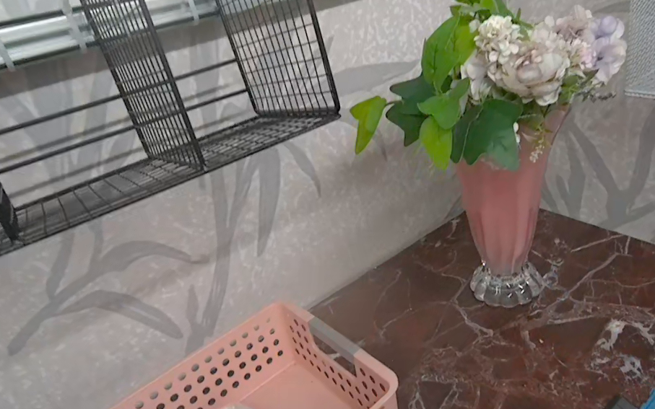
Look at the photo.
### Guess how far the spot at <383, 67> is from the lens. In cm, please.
72.1 cm.

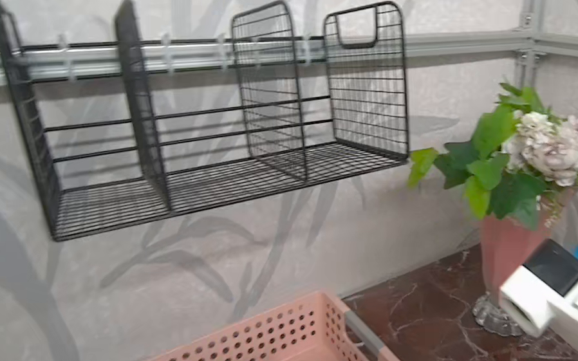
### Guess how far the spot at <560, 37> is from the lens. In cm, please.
70.6 cm.

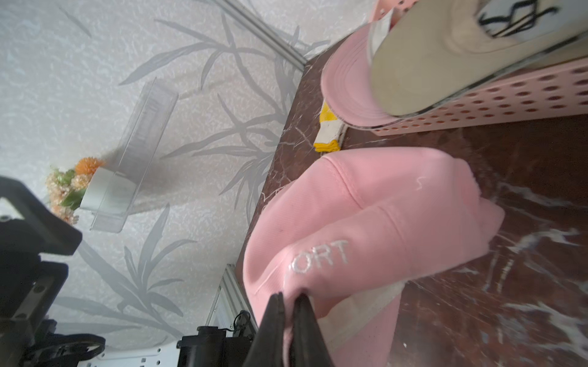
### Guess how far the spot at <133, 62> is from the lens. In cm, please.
54.3 cm.

